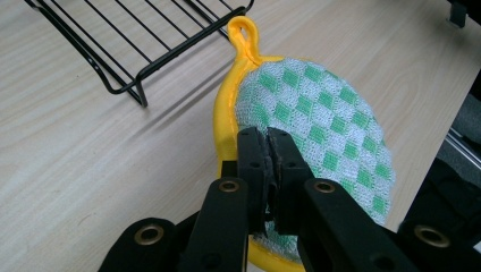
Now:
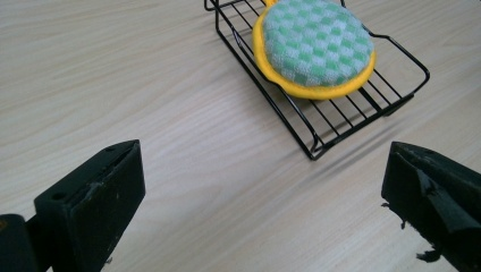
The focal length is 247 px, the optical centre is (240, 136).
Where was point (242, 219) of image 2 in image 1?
[52, 196]
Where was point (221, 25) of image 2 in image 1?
out of view
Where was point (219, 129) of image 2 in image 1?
[11, 92]
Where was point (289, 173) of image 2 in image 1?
[117, 128]
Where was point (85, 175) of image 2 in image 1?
on the gripper
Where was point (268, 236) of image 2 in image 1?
[90, 208]
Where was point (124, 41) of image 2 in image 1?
out of view
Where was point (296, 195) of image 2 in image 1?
[127, 151]
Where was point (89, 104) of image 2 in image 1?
out of view
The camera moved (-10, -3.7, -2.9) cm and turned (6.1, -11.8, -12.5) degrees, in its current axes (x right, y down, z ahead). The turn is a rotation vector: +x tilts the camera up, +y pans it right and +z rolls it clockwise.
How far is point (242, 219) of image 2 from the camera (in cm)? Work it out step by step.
In image 1: (52, 196)
Lens distortion: small
Without the rotation = (52, 196) rotated by (-6.1, 11.8, 12.5) degrees = (109, 182)
Parallax in x = 109 - 242 = -133 px
Pixels from centre = 109 - 240 = -131 px
Depth = (focal length · move right - pixels from centre · move ahead) / parallax = (247 · (-10) - (-131) · (-2.9)) / (-133) = (-2470 - 379.9) / (-133) = -2849.9 / (-133) = 21.4 cm
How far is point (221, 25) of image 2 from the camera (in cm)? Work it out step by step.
In image 1: out of view, so can't triangulate
Estimated depth ≈ 30.7 cm
